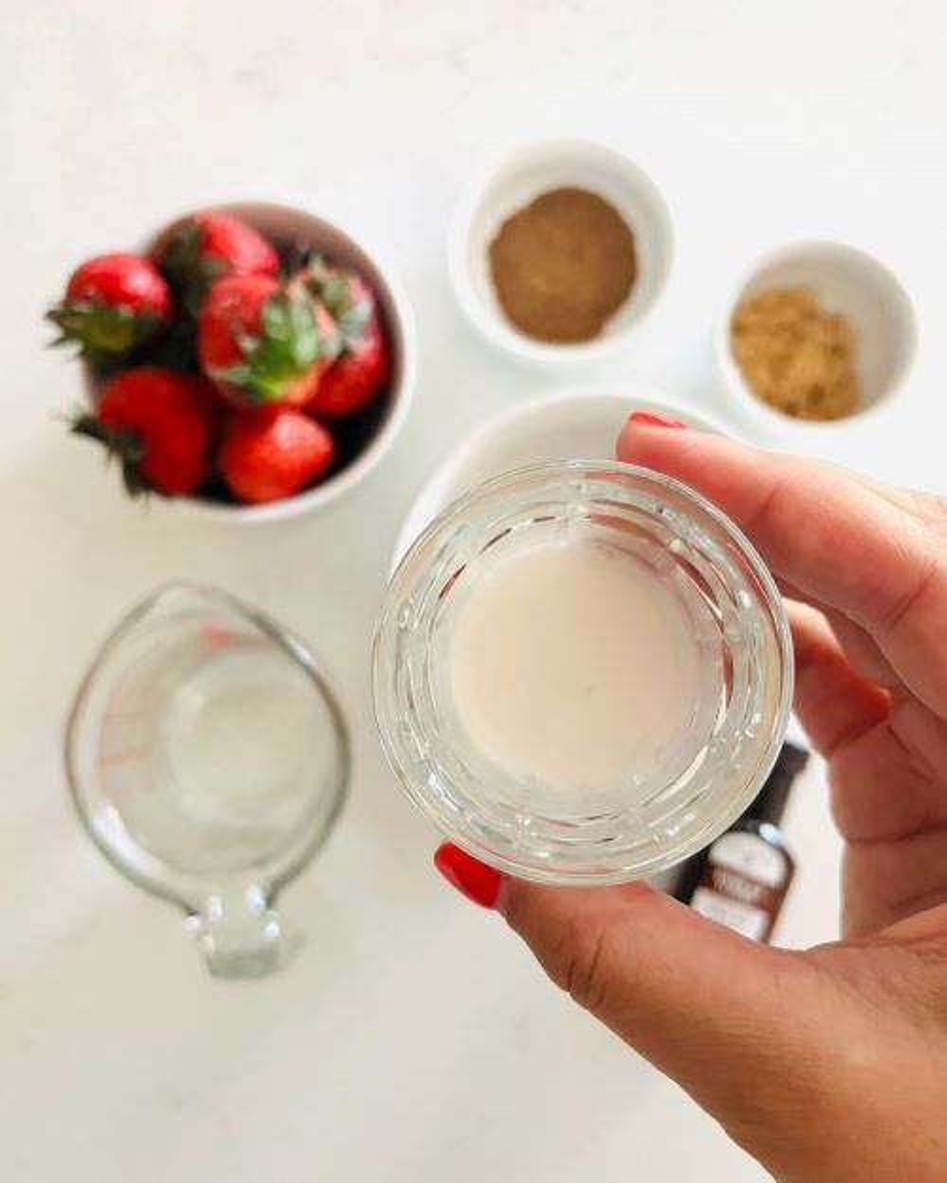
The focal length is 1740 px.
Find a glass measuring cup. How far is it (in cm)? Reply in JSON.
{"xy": [207, 765], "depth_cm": 58.8}
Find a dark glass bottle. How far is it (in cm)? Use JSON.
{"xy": [749, 860], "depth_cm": 55.9}
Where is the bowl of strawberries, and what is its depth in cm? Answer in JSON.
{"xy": [241, 360], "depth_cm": 52.1}
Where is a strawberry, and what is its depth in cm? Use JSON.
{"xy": [355, 341], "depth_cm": 54.2}
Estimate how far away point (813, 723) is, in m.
0.577
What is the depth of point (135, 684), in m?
0.573
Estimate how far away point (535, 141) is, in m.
0.573
